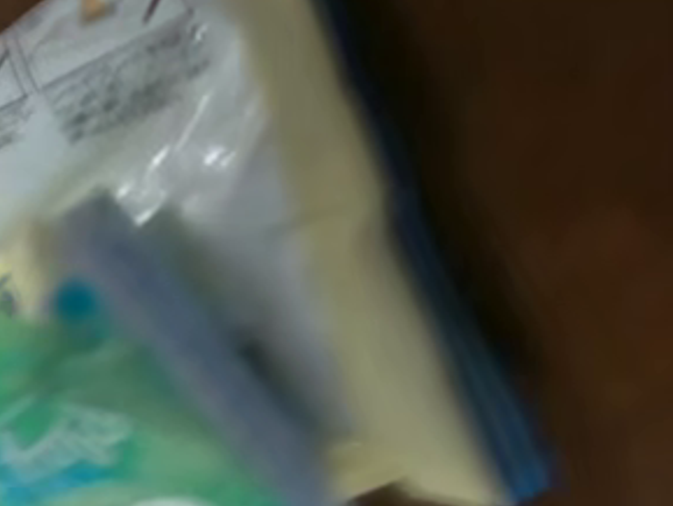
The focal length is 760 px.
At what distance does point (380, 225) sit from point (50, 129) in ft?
0.209

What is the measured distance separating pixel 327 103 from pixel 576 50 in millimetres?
56

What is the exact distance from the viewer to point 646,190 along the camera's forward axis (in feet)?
0.536

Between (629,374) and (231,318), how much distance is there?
0.081 metres

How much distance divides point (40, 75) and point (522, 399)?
11.5 centimetres

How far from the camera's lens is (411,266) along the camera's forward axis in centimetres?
14.1

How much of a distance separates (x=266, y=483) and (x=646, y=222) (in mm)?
94

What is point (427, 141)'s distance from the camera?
0.166 metres

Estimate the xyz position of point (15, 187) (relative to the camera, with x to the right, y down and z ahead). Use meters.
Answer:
(-0.060, -0.013, 0.135)

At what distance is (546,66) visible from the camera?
166 millimetres

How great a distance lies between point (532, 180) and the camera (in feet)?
0.539

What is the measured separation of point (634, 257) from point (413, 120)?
2.02 inches

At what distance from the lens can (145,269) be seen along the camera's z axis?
126 millimetres

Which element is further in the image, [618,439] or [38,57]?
[618,439]

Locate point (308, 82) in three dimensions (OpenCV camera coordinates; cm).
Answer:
(-0.6, -3.1, 14.0)

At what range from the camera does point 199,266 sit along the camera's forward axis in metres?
0.136

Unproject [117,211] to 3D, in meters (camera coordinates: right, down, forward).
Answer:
(-0.039, -0.008, 0.131)

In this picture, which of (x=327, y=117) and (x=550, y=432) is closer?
(x=327, y=117)

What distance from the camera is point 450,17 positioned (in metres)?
0.167

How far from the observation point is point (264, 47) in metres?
0.139

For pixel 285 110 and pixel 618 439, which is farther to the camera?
pixel 618 439
